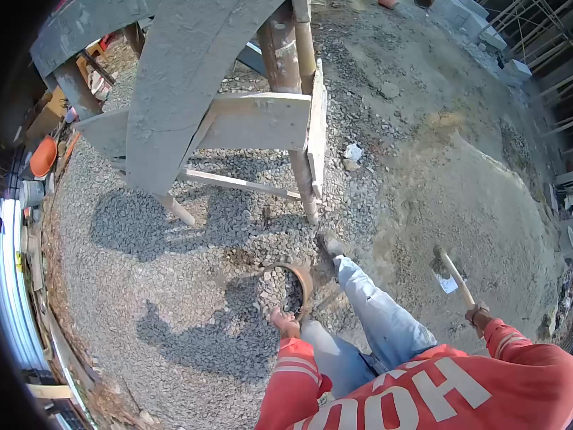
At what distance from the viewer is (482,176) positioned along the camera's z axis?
3.557 ft

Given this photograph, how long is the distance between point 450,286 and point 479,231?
0.458 meters

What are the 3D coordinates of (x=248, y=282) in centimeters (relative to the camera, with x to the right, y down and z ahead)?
(-23.9, 40.5, 127.4)

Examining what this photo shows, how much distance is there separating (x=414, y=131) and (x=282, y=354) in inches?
69.86

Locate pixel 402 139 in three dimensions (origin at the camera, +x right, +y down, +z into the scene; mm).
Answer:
(874, -594, 1451)

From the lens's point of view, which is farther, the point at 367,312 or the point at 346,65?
the point at 346,65

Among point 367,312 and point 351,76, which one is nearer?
point 367,312

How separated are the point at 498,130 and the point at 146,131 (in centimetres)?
315.1

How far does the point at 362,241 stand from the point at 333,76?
136.9 cm

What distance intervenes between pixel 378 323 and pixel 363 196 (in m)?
0.958

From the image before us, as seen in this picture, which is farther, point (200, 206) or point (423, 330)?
point (200, 206)

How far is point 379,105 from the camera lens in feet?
5.044

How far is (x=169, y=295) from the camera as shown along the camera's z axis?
1.173 m

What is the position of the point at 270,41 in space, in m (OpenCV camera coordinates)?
(-0.034, -0.245, 0.241)

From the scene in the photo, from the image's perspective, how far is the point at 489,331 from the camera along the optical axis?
1.026ft

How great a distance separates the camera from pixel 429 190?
1240mm

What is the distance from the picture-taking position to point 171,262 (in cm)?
122.9

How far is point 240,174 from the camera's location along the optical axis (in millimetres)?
1362

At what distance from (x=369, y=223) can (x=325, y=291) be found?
518 mm

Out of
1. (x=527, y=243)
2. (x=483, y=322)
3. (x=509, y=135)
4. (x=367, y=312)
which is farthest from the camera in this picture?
(x=509, y=135)

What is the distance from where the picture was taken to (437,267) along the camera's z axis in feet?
2.998

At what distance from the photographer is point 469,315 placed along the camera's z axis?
1.465 ft

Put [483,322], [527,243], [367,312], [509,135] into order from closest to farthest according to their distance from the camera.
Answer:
[483,322]
[367,312]
[527,243]
[509,135]
